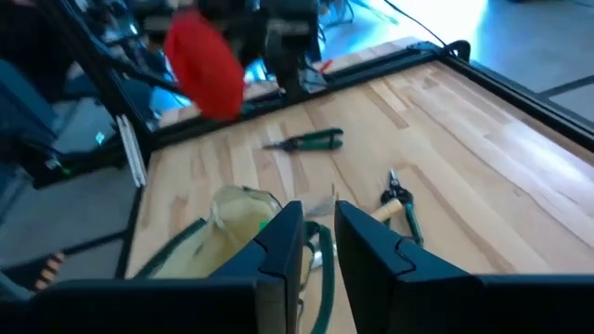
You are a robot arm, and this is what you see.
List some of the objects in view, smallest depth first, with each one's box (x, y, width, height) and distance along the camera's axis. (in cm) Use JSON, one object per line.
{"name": "wooden handled garden tool", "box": [311, 199, 92, 71], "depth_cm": 41.1}
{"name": "green handled garden snips", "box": [381, 170, 43, 77], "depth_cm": 46.3}
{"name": "green handled garden snips", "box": [263, 128, 80, 24], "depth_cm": 59.1}

